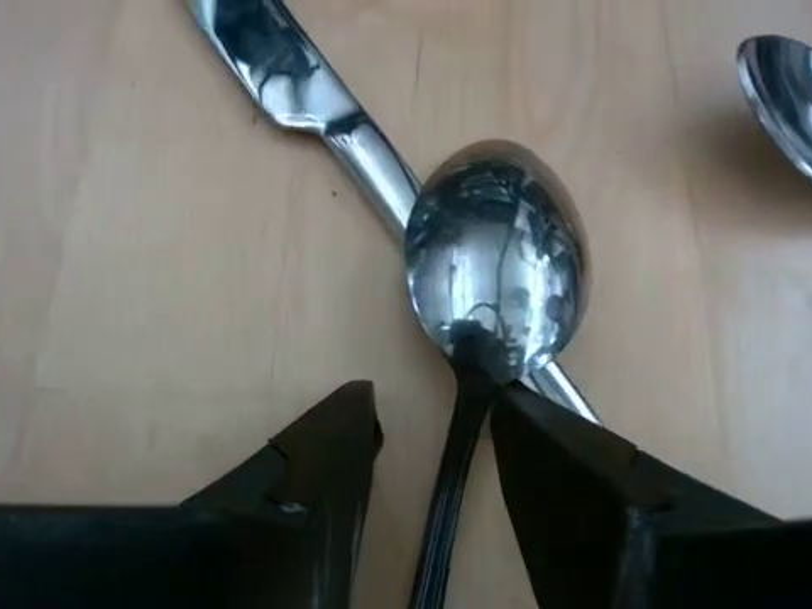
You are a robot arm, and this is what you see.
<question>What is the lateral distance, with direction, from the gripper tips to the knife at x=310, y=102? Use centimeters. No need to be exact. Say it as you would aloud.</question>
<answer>left: two centimetres</answer>
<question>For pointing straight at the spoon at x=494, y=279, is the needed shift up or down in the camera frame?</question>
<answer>up</answer>
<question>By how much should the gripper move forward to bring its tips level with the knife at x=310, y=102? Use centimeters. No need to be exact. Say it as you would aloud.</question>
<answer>two centimetres</answer>
